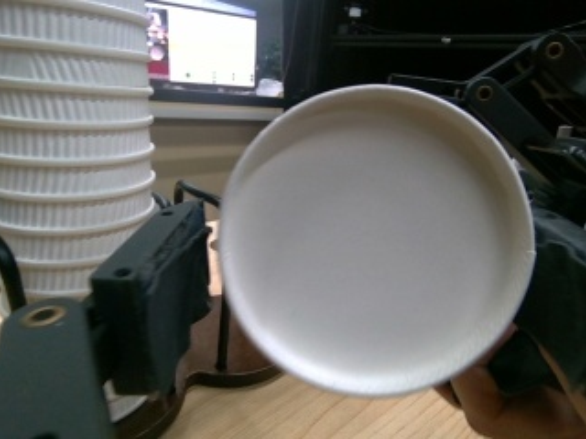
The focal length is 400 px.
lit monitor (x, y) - (202, 44)
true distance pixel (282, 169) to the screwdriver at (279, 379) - not visible
